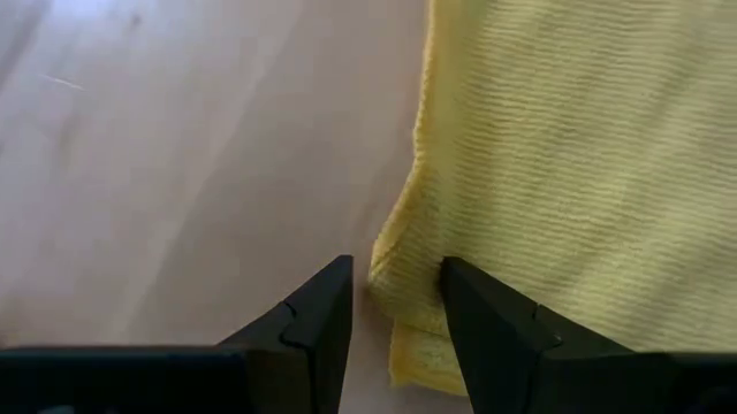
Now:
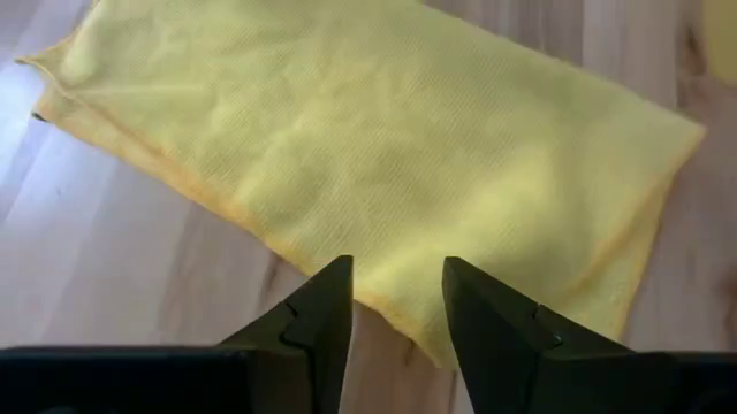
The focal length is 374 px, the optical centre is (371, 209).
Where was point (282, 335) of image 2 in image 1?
on the gripper
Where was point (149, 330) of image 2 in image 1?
[383, 103]
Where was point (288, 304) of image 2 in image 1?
on the gripper
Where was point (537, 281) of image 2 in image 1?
out of view
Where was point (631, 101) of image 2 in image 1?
out of view
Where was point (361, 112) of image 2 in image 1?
out of view
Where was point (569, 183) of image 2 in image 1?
out of view
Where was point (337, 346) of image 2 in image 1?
on the gripper
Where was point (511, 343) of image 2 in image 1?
on the gripper
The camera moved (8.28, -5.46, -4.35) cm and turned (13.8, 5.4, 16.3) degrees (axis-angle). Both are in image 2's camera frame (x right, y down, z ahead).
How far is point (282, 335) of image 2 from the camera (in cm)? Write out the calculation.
Match in image 1: it moves with the camera, so can't triangulate
Depth by eye ≈ 6.2 cm
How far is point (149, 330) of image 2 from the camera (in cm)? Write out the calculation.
Match in image 1: (383, 103)
Lens distortion: small
Corrected for the turn = (383, 103) rotated by (-13.8, -5.4, -16.3) degrees = (331, 200)
Shift in x = 331 - 149 = 182 px
Pixels from centre = 331 - 371 = -40 px
Depth = (focal length · move right - pixels from centre · move ahead) / shift = (374 · 8.28 - (-40) · (-4.35)) / 182 = (3096.72 - 174) / 182 = 2922.72 / 182 = 16.1 cm
